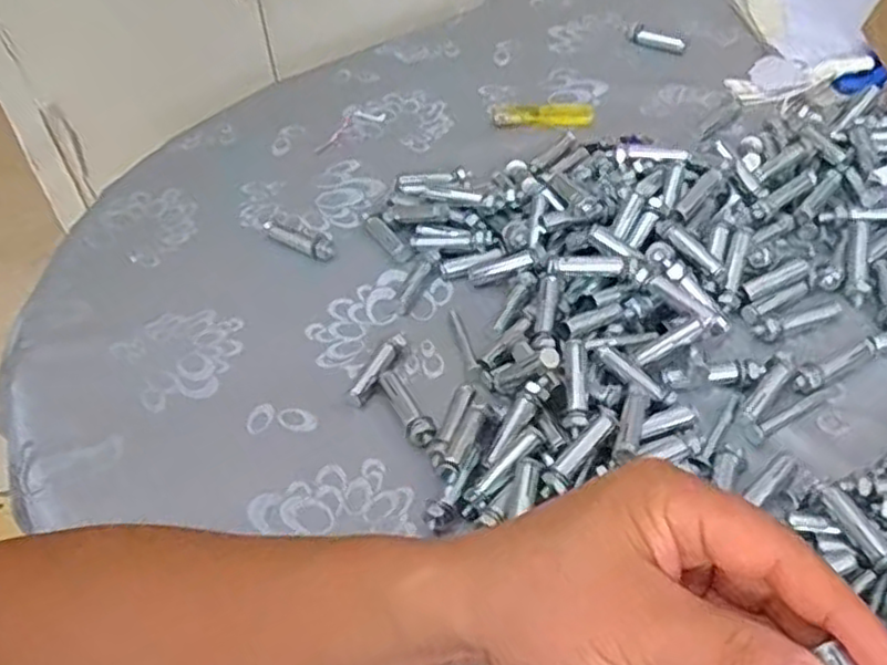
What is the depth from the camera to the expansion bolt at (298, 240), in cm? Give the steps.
Edges: (262, 225), (334, 253)
Real size across the view ≈ 5.3 cm
Size in the image = sqrt((334 - 262)^2 + (253 - 225)^2) = 77 px
Focal length ≈ 780 px
Distance from the camera = focal length * real size / size in the image = 780 * 5.3 / 77 = 53.7 cm
